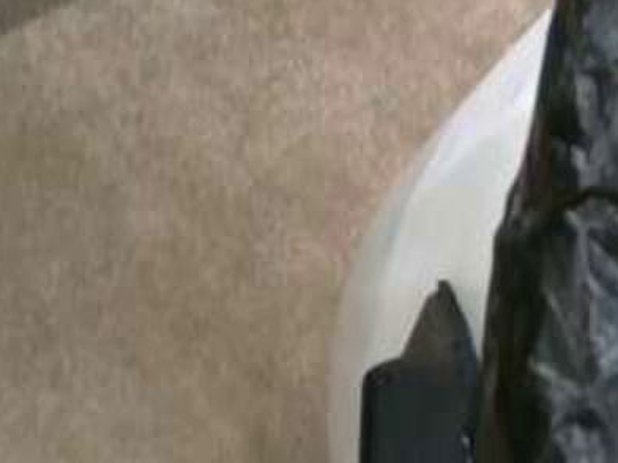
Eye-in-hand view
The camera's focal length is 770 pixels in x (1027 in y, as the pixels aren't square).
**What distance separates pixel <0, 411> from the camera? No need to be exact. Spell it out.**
Forty-three centimetres.

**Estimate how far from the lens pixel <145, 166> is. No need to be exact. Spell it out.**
Fifty-one centimetres.

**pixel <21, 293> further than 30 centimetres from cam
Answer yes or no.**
Yes.

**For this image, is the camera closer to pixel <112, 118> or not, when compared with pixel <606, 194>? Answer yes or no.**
No.

